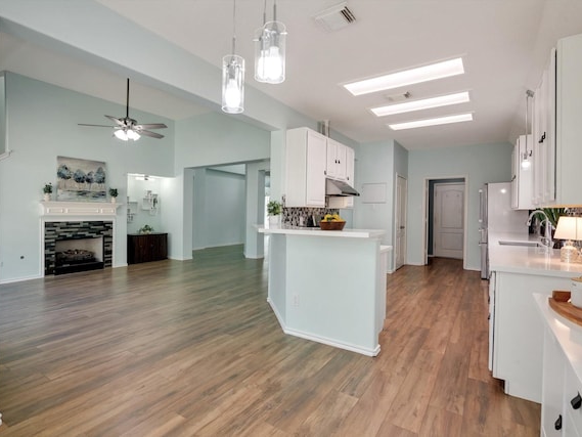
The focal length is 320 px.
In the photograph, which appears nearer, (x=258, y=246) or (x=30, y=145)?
(x=30, y=145)

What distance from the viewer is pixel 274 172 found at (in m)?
4.57

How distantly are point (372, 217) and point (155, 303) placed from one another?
4.77 metres

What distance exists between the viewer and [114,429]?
1837mm

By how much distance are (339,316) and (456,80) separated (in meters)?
3.04

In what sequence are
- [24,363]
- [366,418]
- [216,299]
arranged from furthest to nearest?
[216,299] > [24,363] > [366,418]

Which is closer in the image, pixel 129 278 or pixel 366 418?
pixel 366 418

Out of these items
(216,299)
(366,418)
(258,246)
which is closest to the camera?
(366,418)

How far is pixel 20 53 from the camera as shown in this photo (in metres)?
4.45

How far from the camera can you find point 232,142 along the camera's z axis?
6745 millimetres

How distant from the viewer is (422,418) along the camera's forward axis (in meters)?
2.04

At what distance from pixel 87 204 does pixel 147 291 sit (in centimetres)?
275

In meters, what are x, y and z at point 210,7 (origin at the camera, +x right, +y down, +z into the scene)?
(-0.63, -1.65, 2.47)

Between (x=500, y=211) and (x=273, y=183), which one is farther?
(x=500, y=211)

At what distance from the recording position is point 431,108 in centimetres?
479

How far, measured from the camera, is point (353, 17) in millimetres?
2570

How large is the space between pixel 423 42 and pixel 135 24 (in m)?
2.55

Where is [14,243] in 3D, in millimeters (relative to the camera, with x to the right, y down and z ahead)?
(-4787, 426, 5370)

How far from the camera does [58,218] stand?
19.5 feet

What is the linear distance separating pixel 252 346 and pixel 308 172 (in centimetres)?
236

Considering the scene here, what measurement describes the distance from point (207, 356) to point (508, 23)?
3.76 metres

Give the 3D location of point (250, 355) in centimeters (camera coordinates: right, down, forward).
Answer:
(-37, 122, 282)

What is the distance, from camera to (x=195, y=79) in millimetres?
3164
